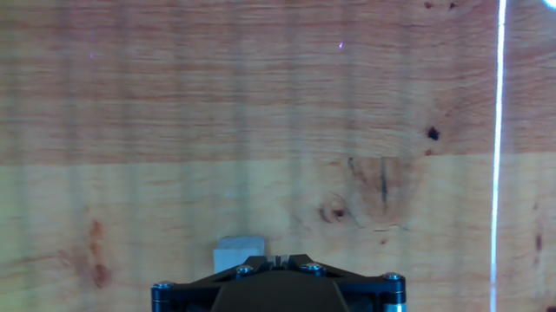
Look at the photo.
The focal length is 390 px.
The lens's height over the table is 28.6 cm.
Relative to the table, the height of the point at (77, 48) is 0.0 cm.
